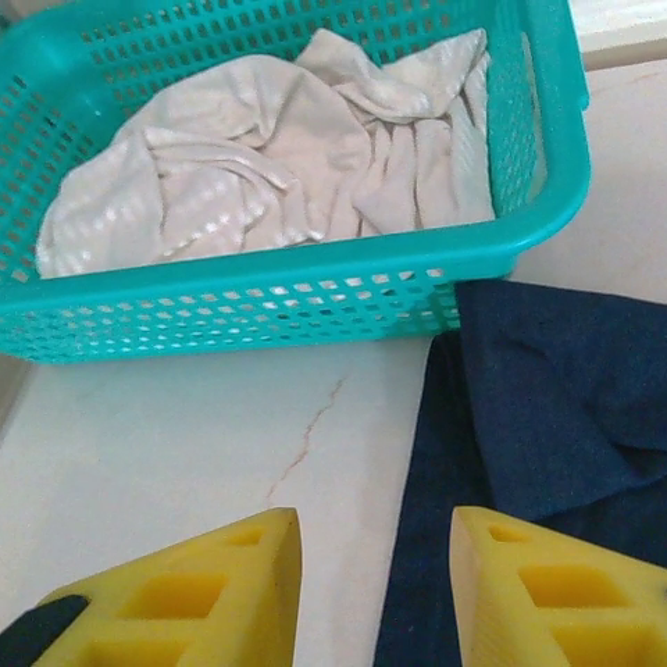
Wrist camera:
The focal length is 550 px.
Would the centre of the photo get closer to the navy cloth seen at (634, 427) if the navy cloth seen at (634, 427) were nudged slightly rightward?
no
If a grasp were aimed at the exact centre of this view, on which side of the gripper would the navy cloth seen at (634, 427) be, left or right?
right
